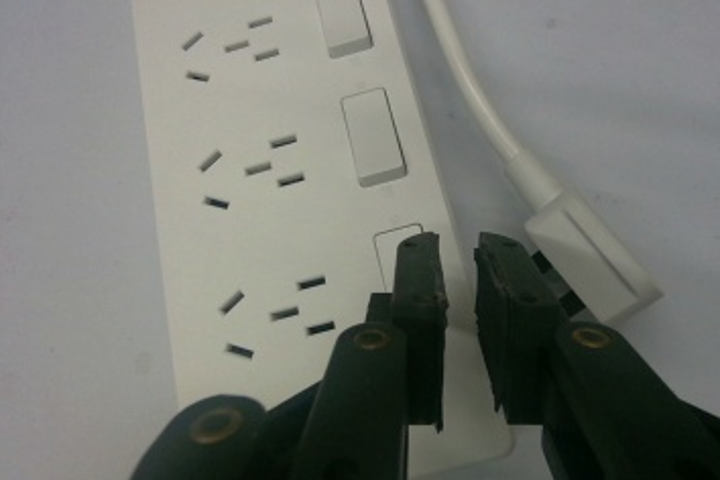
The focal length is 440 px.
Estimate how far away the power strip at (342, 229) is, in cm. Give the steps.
Real size ≈ 8.4 cm
Endpoints: (162, 251), (449, 217)
Apparent size = √((449 - 162)² + (251 - 217)²) = 289 px
Depth = focal length · real size / apparent size = 440 · 8.4 / 289 = 12.8 cm
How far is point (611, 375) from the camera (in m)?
0.062
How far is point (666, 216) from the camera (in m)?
0.143
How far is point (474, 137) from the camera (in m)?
0.154
